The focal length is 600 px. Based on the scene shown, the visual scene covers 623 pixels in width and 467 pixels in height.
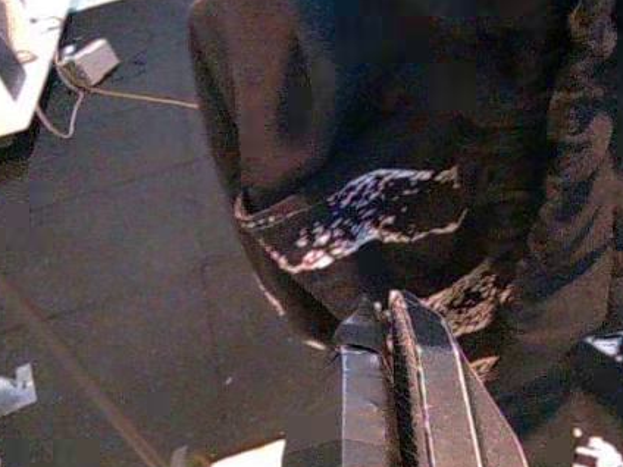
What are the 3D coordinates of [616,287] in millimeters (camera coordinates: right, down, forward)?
(95, 17, 181)

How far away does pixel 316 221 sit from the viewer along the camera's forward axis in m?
0.251

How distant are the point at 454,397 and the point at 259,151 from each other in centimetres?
18.4

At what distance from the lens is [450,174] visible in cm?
22.1

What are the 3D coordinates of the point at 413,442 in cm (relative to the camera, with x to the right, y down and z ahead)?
(1.2, 2.5, 7.1)

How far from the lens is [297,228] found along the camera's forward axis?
0.254 meters

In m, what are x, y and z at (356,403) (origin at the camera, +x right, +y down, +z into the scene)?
(0.006, 0.022, 0.078)

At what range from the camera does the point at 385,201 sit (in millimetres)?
242

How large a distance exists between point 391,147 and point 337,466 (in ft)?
0.557

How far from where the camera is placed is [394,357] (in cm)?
8.7

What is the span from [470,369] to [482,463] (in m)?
0.015

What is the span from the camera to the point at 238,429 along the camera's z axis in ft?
3.131

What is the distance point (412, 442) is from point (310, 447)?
0.51 inches

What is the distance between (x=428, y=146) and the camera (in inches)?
8.59

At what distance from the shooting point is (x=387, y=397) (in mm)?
80

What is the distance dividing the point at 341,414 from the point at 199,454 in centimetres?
92.5

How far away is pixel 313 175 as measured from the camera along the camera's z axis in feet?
0.794
